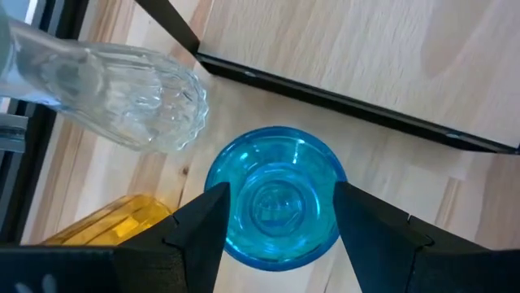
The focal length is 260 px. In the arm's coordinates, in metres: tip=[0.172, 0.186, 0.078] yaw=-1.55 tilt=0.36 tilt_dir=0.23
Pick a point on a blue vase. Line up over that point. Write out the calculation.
Blue vase: at (276, 195)
Where the gripper would land: (285, 189)
Offset right in the picture ≈ -0.004 m
Offset up in the picture ≈ -0.003 m
Picture right, in the arm's axes = (cos(yaw), sin(yaw)) = (cos(-1.55), sin(-1.55)) = (0.021, -1.000)
Picture up, in the arm's axes = (-sin(yaw), cos(yaw)) = (1.000, 0.021)
Move = offset right × picture right + offset up × picture up = -0.004 × (0.021, -1.000) + (-0.003) × (1.000, 0.021) = (-0.003, 0.004) m
Target = tip + move = (0.172, 0.186) + (-0.003, 0.004) = (0.169, 0.190) m
Length of the move = √((-0.003)² + 0.004²) = 0.005 m
Lined up already (within 0.02 m)? 0.005 < 0.02, so yes
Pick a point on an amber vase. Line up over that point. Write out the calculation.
Amber vase: at (110, 220)
Where the gripper would land: (285, 189)
Offset right in the picture ≈ -0.103 m
Offset up in the picture ≈ -0.023 m
Picture right, in the arm's axes = (cos(yaw), sin(yaw)) = (cos(-1.55), sin(-1.55)) = (0.021, -1.000)
Picture up, in the arm's axes = (-sin(yaw), cos(yaw)) = (1.000, 0.021)
Move = offset right × picture right + offset up × picture up = -0.103 × (0.021, -1.000) + (-0.023) × (1.000, 0.021) = (-0.025, 0.103) m
Target = tip + move = (0.172, 0.186) + (-0.025, 0.103) = (0.147, 0.289) m
Length of the move = √((-0.025)² + 0.103²) = 0.106 m
Lined up already (within 0.02 m)? 0.106 ≥ 0.02, so no
